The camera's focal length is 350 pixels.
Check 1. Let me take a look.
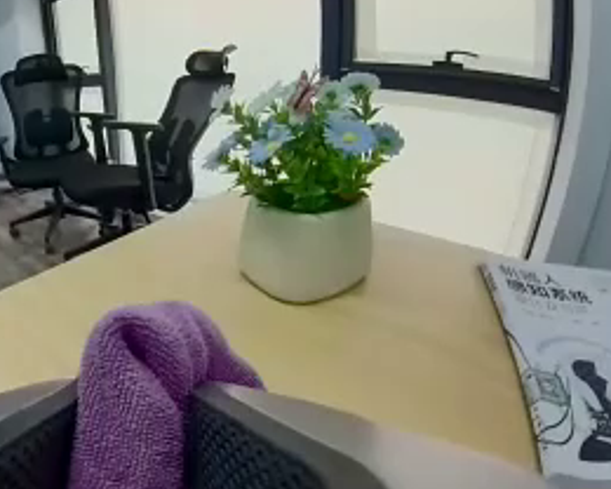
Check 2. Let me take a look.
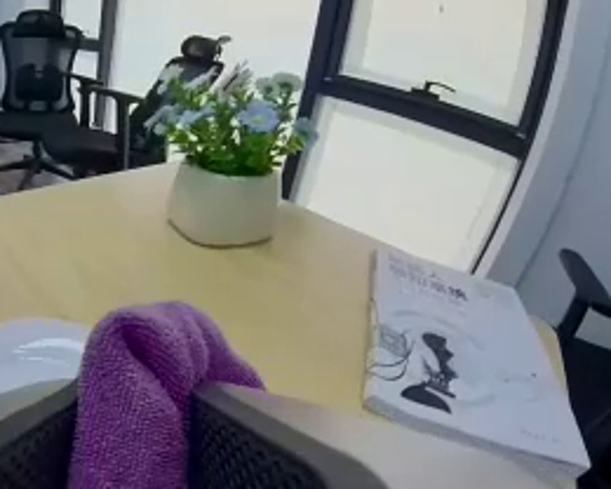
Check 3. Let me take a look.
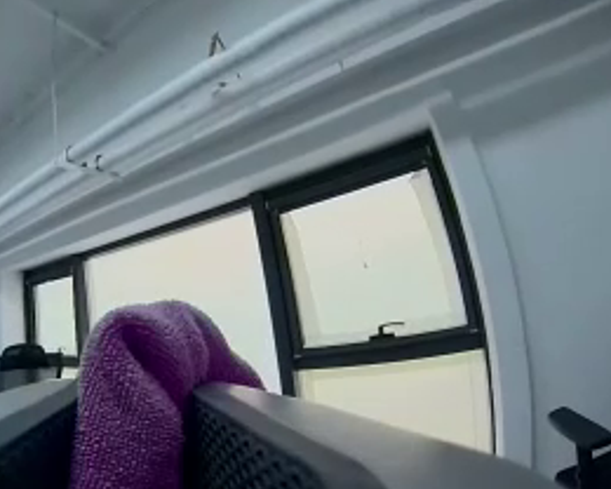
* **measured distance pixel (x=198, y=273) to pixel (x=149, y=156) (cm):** 82.3
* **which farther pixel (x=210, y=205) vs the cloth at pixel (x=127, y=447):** pixel (x=210, y=205)
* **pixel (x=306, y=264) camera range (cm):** 193.5
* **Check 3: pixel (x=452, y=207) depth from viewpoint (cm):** 167.2
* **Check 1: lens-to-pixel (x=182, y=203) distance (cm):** 157.2
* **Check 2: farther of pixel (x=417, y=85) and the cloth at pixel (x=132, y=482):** pixel (x=417, y=85)
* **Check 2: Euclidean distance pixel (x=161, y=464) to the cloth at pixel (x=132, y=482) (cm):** 0.8
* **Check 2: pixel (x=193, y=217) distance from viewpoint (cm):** 35.5
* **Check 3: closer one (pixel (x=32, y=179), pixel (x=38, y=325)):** pixel (x=32, y=179)
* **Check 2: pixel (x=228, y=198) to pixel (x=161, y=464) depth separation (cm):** 27.5
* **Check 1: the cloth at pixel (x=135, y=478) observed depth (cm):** 7.3
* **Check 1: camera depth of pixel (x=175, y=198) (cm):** 154.0
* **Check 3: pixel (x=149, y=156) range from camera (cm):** 167.0
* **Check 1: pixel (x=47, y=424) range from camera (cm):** 6.2
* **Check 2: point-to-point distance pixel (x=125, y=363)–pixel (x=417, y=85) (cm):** 167.1
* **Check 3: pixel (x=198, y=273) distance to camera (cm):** 215.9
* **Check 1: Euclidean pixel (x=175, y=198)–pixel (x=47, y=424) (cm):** 158.8
